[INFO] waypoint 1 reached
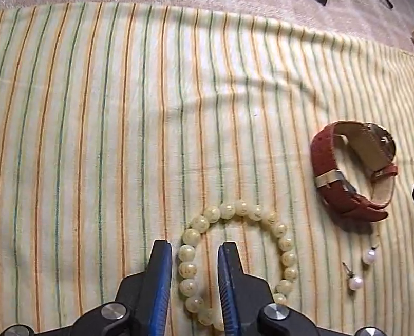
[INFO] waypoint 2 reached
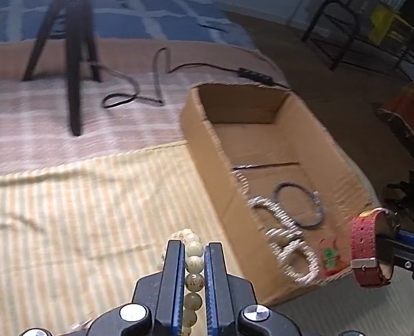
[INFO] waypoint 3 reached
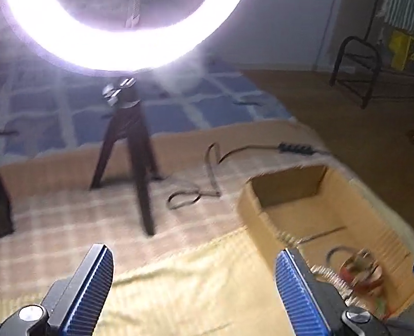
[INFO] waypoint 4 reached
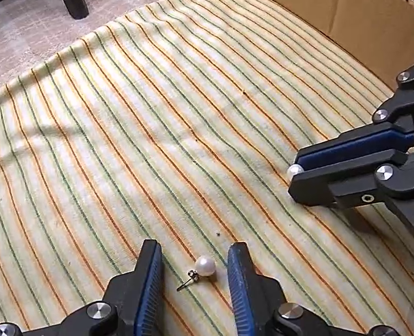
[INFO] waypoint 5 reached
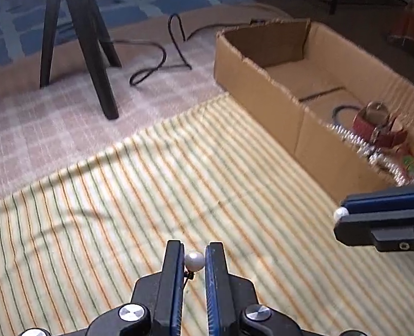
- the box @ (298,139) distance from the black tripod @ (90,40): 23 centimeters
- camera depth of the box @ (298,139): 28 centimeters
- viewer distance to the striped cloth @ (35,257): 21 centimeters
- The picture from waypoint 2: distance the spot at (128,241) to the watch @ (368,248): 20 centimeters
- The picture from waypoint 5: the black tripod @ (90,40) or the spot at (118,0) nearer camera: The black tripod @ (90,40)
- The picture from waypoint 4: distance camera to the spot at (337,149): 13 centimeters
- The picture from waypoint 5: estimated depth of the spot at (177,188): 26 centimeters
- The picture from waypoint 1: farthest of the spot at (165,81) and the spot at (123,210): The spot at (165,81)
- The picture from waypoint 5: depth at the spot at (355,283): 22 centimeters
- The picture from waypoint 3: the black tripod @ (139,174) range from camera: 40 centimeters
